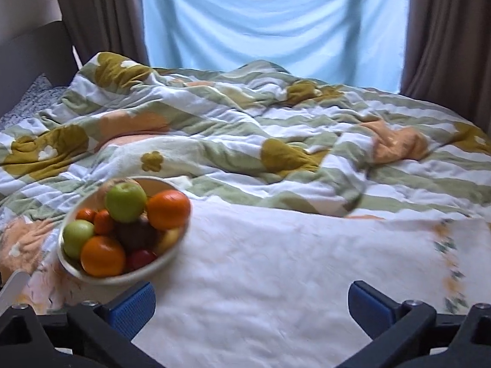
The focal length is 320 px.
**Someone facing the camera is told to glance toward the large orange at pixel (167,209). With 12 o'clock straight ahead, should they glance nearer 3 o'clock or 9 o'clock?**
3 o'clock.

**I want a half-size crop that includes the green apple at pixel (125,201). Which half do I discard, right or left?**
Right.

